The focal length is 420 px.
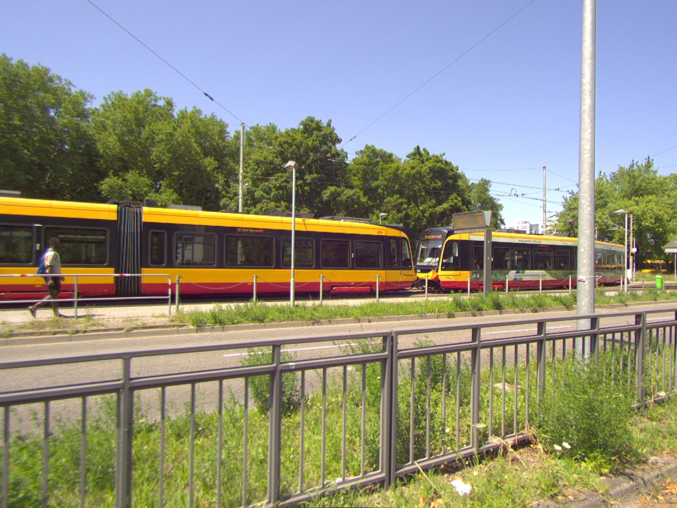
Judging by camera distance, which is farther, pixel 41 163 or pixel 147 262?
pixel 41 163

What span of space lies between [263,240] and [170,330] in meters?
10.3

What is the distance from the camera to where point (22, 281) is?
13420 mm

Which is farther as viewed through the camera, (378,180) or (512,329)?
(378,180)

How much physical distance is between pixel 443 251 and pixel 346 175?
2611 cm

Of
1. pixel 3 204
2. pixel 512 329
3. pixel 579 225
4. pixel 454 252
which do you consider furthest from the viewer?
pixel 454 252

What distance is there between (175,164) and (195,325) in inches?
1882

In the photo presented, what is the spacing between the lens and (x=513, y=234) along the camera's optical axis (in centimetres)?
2415

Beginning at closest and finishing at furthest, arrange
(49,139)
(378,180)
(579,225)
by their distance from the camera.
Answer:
(579,225) → (378,180) → (49,139)

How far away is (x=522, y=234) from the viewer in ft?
80.6

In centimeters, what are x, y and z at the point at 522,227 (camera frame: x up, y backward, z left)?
(156, -2521, -1125)

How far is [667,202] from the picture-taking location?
73.5 m

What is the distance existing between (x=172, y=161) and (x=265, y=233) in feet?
135

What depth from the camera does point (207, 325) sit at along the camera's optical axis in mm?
9733

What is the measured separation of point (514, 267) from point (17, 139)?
1998 inches

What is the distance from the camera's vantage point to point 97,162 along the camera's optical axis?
49.2 metres

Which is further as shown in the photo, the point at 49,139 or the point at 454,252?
the point at 49,139

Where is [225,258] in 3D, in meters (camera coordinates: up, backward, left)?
(-0.19, -16.43, 4.40)

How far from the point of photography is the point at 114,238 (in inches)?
577

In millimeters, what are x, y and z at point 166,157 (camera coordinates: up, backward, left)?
(11119, -50533, 20559)

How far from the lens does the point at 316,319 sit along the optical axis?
11006 mm

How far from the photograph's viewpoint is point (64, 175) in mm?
47186

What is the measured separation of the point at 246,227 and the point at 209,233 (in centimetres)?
148
